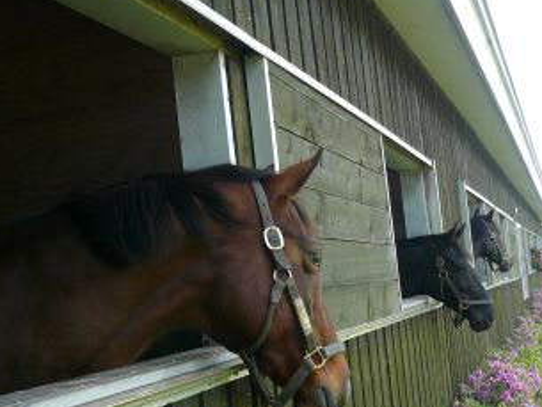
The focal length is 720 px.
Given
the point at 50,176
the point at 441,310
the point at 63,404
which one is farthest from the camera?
the point at 441,310

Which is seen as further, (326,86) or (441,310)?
(441,310)

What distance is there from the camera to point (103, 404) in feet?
5.67

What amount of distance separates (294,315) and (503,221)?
38.0 feet

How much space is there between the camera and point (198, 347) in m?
2.62

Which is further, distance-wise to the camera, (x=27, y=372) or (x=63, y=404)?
(x=27, y=372)

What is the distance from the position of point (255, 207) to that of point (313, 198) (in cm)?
91

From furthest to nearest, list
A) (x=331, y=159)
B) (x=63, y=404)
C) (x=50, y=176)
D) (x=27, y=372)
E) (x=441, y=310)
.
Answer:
(x=441, y=310), (x=331, y=159), (x=50, y=176), (x=27, y=372), (x=63, y=404)

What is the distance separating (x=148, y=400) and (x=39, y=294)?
18.0 inches

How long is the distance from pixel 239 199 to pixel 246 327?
15.6 inches

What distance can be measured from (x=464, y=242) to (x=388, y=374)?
357 cm

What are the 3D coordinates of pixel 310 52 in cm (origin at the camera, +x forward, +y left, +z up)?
(354, -19, 72)

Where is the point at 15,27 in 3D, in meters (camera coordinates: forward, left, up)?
(3.00, 1.00, 0.68)

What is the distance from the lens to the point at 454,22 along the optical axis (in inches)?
222

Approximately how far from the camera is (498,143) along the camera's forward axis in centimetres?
1195

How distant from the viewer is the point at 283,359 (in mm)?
2249

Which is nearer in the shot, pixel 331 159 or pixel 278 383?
pixel 278 383

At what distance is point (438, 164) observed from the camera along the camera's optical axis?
22.7ft

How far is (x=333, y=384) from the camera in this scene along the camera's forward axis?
2.27 m

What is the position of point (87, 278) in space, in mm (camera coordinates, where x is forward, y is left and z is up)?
(2128, 528, -219)

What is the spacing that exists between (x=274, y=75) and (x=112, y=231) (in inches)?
42.7

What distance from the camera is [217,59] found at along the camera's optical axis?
8.31 feet

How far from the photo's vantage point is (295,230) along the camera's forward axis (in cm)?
235
